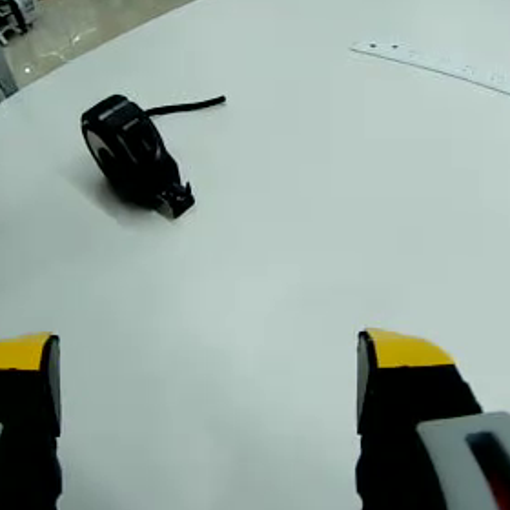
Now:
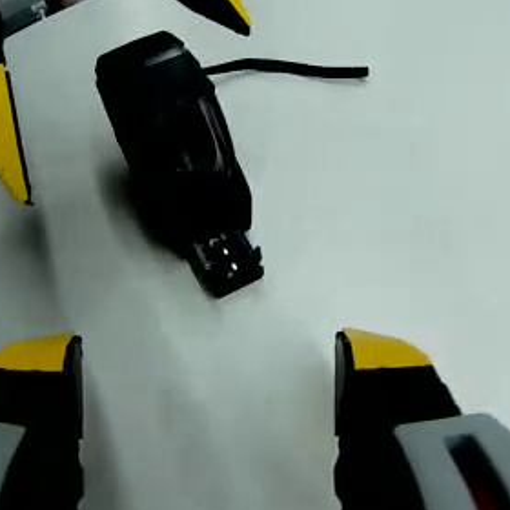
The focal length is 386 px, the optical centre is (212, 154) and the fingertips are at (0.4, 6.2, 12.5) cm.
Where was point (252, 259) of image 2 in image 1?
[187, 194]
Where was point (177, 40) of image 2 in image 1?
[123, 97]
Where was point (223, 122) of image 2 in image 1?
[156, 130]
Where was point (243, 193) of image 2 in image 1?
[174, 169]
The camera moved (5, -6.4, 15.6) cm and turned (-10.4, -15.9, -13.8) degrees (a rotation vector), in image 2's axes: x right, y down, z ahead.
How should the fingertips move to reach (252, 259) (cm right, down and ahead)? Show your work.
In image 1: (187, 194)
Lens distortion: small
With the camera's turn undone = (187, 194) rotated by (10.4, 15.9, 13.8) degrees = (294, 130)
Disparity in y = 130 - 259 = -129 px
Pixels from centre = 130 - 154 = -24 px
Depth = (focal length * move down - pixels from centre * move ahead) / disparity = (386 * (-6.4) - (-24) * 15.6) / (-129) = (-2470.4 - (-374.4)) / (-129) = -2096 / (-129) = 16.2 cm
Right of the camera: about 1.7 cm
Down from the camera: about 4.6 cm
Offset = (right, down, depth) - fingertips = (1.7, 4.6, 16.2) - (0.4, 6.2, 12.5) = (1.3, -1.6, 3.7) cm
Between the fingers? no
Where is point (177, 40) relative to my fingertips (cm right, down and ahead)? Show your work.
In image 1: (123, 97)
Lens distortion: small
With the camera's turn undone = (123, 97) rotated by (10.4, 15.9, 13.8) degrees = (255, 17)
Disparity in x = 255 - 177 = 78 px
Pixels from centre = 255 - 212 = 43 px
Depth = (focal length * move right - pixels from centre * move ahead) / disparity = (386 * 5 - 43 * 15.6) / 78 = (1930 - 670.8) / 78 = 1259.2 / 78 = 16.1 cm
Right of the camera = (x - centre x) * depth / focal length = (177 - 212) * 16.1 / 386 = -1.5 cm
Down from the camera = (y - centre y) * depth / focal length = (40 - 154) * 16.1 / 386 = -4.8 cm
Offset = (right, down, depth) - fingertips = (-1.5, -4.8, 16.1) - (0.4, 6.2, 12.5) = (-1.9, -11.0, 3.6) cm
Between the fingers? no
